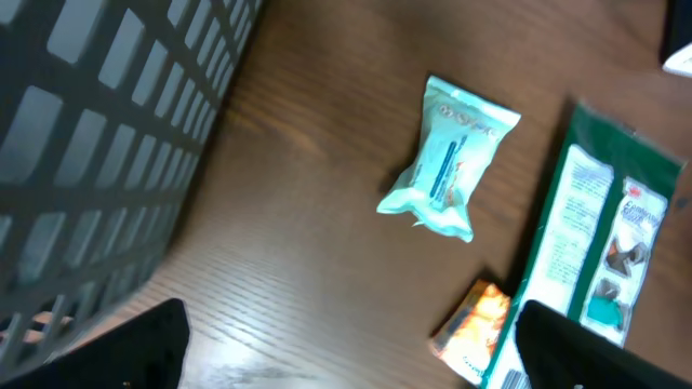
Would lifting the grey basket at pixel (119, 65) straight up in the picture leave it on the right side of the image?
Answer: no
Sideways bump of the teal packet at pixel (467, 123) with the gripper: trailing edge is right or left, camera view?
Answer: left
